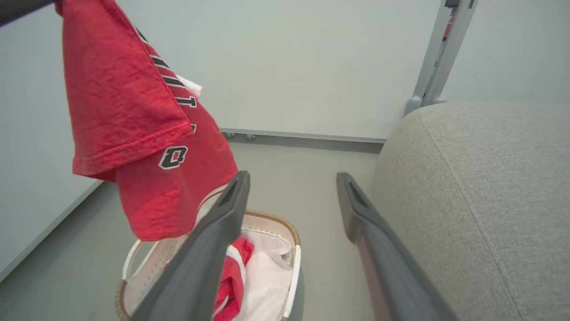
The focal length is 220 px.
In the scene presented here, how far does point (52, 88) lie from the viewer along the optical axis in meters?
0.51

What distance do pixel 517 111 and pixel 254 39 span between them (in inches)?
23.81

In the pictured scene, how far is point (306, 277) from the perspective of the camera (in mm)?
492

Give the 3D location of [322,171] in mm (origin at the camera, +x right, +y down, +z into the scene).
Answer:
(130, 41, 748)

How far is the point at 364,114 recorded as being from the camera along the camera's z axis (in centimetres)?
70.8

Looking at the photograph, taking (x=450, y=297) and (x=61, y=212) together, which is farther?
(x=61, y=212)

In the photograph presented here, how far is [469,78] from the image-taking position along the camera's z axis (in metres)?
0.58

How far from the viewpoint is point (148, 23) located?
2.119 feet

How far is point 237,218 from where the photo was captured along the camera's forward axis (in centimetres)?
8.7

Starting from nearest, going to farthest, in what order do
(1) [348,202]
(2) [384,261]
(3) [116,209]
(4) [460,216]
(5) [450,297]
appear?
(2) [384,261] < (1) [348,202] < (5) [450,297] < (4) [460,216] < (3) [116,209]

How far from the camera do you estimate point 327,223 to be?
0.60 m

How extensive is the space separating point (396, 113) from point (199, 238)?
74.1 cm

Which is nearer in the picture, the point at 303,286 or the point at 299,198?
the point at 303,286

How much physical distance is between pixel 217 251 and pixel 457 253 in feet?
0.84

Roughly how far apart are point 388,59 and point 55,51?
2.808 ft

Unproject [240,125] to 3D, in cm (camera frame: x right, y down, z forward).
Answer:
(-16.8, -13.0, 82.9)

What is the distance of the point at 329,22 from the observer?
56.5 cm

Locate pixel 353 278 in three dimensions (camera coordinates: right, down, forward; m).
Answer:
(0.154, 0.265, 0.485)

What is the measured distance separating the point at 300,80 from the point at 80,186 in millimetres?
713

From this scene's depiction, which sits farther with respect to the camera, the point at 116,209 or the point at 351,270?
the point at 116,209

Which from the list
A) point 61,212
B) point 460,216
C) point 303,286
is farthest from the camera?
point 61,212

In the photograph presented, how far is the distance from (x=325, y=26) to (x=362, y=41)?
0.11 m

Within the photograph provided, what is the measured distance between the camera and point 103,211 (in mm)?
673
